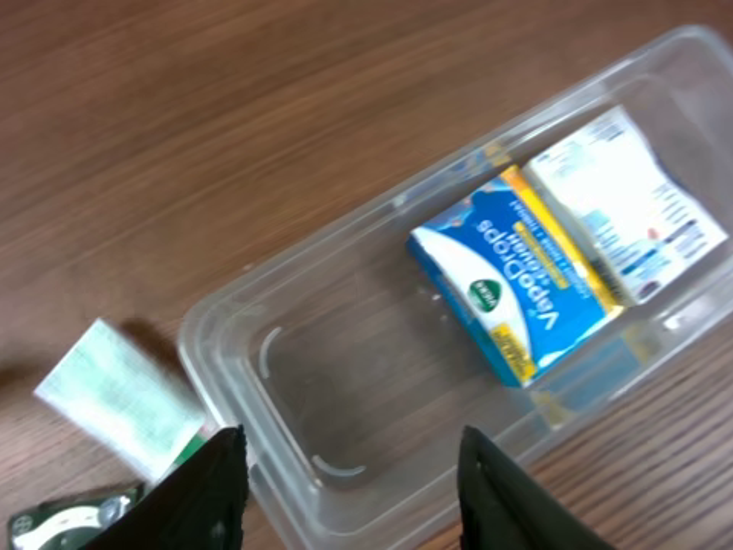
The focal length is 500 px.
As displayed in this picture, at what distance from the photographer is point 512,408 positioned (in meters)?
0.31

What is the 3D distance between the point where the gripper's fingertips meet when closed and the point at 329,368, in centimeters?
21.5

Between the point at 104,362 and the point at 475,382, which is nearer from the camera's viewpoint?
the point at 104,362

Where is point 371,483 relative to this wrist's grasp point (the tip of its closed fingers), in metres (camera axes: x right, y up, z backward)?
(0.006, -0.091, -0.201)

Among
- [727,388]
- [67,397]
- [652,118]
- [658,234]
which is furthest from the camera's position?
[652,118]

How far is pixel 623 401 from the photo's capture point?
1.053ft

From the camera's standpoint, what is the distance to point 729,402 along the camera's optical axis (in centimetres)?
32.8

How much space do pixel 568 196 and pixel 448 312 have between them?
4.00 inches

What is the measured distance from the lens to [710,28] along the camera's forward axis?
389 mm

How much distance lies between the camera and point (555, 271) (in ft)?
0.96

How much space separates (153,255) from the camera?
1.025 ft

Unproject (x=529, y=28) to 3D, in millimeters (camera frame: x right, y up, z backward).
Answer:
(122, 185, -373)

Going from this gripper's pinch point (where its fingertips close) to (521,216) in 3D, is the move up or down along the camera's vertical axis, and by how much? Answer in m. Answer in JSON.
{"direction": "up", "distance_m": 0.069}

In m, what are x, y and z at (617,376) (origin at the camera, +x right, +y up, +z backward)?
(0.163, -0.066, -0.323)

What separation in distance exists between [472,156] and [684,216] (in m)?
0.13

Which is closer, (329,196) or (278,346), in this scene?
(278,346)

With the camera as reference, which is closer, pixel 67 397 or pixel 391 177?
pixel 67 397

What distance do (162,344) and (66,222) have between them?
0.10 m

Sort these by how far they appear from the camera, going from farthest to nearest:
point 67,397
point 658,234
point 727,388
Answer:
1. point 727,388
2. point 658,234
3. point 67,397

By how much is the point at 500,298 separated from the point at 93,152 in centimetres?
27.7

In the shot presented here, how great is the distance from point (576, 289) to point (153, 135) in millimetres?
288

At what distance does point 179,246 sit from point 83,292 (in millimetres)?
65

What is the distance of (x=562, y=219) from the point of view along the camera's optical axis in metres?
0.30

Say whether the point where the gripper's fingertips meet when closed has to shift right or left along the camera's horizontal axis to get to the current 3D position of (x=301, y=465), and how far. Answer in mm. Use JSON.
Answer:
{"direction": "left", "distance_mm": 36}

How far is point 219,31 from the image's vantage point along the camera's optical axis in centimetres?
35.0

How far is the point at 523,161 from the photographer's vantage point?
12.30 inches

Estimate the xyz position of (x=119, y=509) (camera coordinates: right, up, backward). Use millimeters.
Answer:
(-132, -125, -260)
